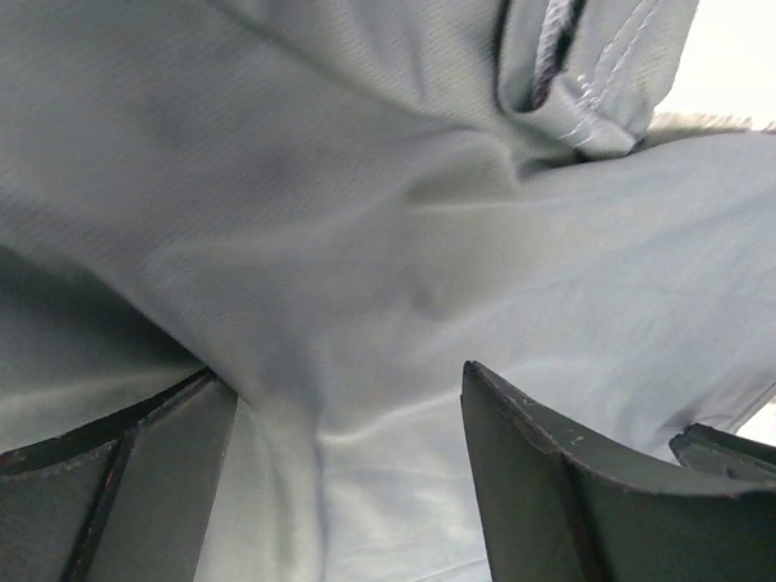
- Which direction of camera yaw, left or right, would bring the stitched hem @ (573, 90) closer to the middle of the image?
= right
- Hit the stitched hem @ (573, 90) from its left side, as seen in the image: would it move toward the picture's middle?
= no
